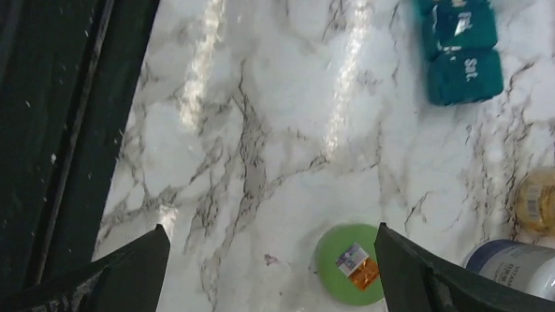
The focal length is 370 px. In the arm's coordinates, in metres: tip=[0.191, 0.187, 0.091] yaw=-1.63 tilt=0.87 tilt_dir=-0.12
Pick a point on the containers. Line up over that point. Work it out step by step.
Containers: pixel (456, 31)
Spot straight below the gripper: (265, 222)
Error right in the picture ≈ 0.113 m
Error up in the picture ≈ 0.113 m
Picture right, in the arm's axes = (cos(yaw), sin(yaw)) = (cos(-1.63), sin(-1.63)) = (-0.059, -0.998)
Picture up, in the arm's axes = (-sin(yaw), cos(yaw)) = (0.998, -0.059)
Move = error right × picture right + error up × picture up = 0.113 × (-0.059, -0.998) + 0.113 × (0.998, -0.059) = (0.106, -0.119) m
New position = tip + move = (0.191, 0.187) + (0.106, -0.119) = (0.297, 0.068) m
Distance to move = √(0.106² + (-0.119)²) = 0.159 m
Lined up to begin with (within 0.02 m)? 0.159 ≥ 0.02, so no
